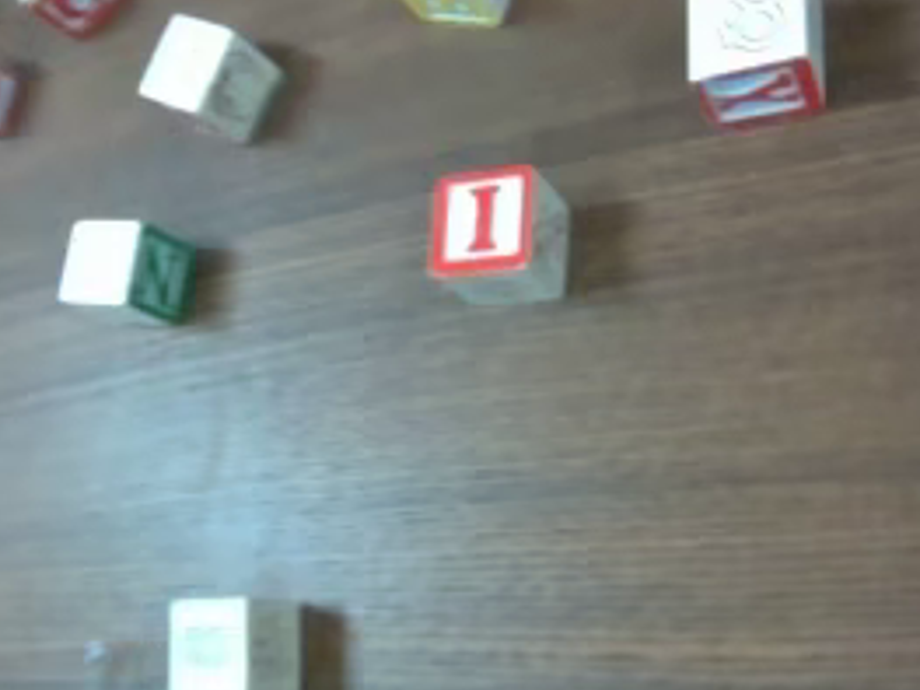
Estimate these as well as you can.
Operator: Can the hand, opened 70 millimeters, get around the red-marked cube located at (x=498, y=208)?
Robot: Yep
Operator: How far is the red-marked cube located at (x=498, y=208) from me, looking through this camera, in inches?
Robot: The camera is 12.4 inches from the red-marked cube located at (x=498, y=208).
